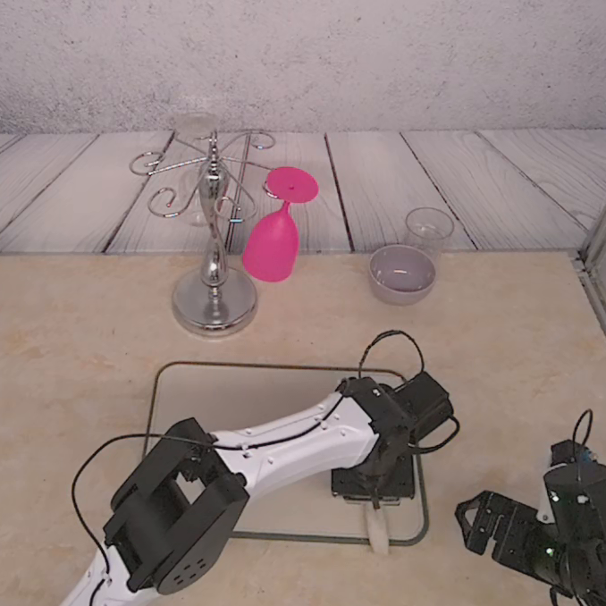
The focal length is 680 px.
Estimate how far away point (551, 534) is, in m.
0.667
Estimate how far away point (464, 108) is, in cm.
104.9
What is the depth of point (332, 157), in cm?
111.6
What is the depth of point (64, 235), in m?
1.251
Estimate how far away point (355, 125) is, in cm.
107.5
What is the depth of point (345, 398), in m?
0.684
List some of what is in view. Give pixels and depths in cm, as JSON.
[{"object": "purple translucent bowl", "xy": [400, 273], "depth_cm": 116.7}, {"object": "pink plastic goblet", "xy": [271, 253], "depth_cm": 103.5}, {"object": "silver metal cup rack", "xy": [217, 298], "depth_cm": 115.2}, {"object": "clear plastic cup", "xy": [431, 227], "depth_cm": 121.7}]
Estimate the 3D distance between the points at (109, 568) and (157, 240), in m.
0.748
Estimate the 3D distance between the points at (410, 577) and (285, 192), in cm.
53.8
